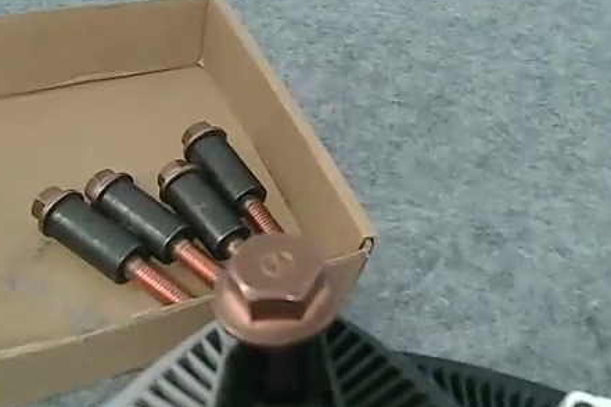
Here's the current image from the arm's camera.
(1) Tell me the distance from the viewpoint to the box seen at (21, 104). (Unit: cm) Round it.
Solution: approx. 32 cm
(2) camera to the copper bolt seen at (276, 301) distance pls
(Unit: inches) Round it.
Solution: approx. 4 in
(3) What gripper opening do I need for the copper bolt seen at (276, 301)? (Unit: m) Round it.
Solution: approx. 0.02 m
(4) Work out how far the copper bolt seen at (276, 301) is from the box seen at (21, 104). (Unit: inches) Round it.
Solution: approx. 10 in
